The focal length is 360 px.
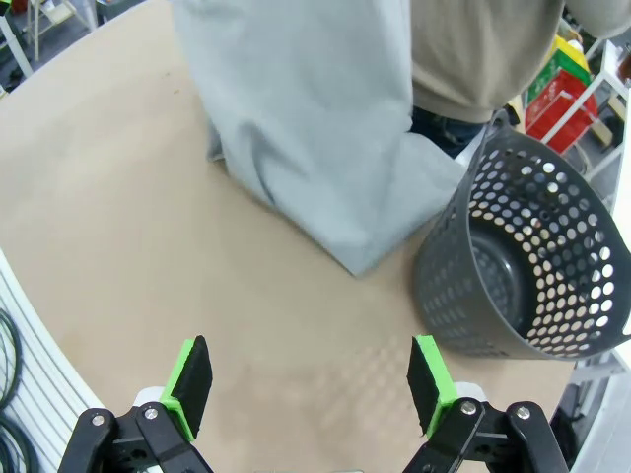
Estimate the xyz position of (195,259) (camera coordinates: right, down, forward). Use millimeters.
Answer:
(-156, 17, 449)

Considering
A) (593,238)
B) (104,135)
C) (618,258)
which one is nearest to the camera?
(618,258)

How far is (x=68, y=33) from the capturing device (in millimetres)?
1784

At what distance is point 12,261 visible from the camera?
0.408 meters

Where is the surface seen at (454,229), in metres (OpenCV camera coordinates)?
(0.126, -0.016, 0.311)

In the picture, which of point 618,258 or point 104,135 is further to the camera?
point 104,135

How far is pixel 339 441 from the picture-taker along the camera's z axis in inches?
15.19

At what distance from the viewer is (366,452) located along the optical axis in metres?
0.383

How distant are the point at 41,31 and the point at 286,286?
9.205 feet

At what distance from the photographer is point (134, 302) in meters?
0.418

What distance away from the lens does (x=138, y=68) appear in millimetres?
570

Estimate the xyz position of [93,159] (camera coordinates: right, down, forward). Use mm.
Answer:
(-358, -141, 488)

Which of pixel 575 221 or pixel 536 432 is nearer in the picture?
pixel 536 432

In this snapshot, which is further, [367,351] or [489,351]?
[367,351]

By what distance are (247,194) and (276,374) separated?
246 millimetres

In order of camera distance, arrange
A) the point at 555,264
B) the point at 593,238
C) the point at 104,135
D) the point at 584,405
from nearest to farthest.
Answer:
the point at 593,238
the point at 555,264
the point at 104,135
the point at 584,405

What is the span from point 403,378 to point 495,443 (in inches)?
14.34

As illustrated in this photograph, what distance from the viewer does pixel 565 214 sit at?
382 mm

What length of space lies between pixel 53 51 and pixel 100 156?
223.0 centimetres

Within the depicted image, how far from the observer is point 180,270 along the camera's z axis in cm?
44.1

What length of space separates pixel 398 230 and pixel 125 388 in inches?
16.01

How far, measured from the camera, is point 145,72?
56.7 centimetres

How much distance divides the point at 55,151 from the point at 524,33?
30.07 inches
